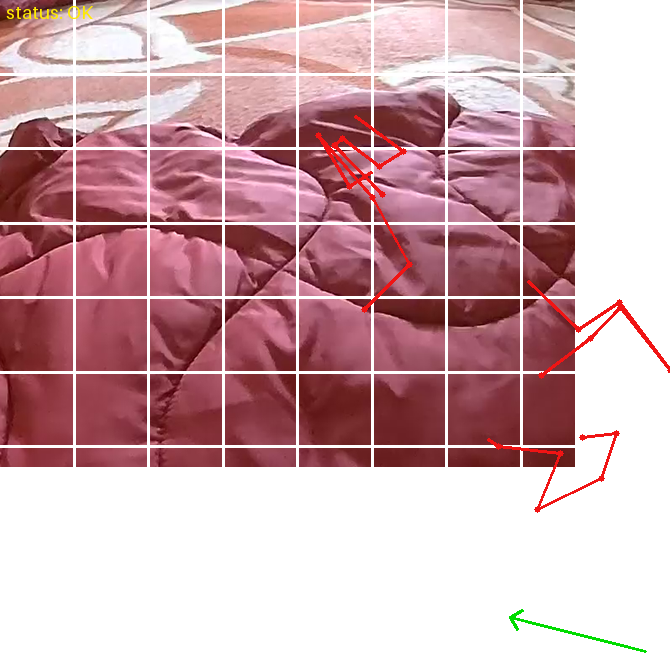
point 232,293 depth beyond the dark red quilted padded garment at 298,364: 1 in.
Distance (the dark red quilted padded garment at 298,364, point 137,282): 3 in.
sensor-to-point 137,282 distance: 8 in.
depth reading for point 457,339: 7 in.
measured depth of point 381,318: 7 in.
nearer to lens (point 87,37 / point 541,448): Point 541,448.
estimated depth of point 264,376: 6 in.
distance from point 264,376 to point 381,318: 2 in.
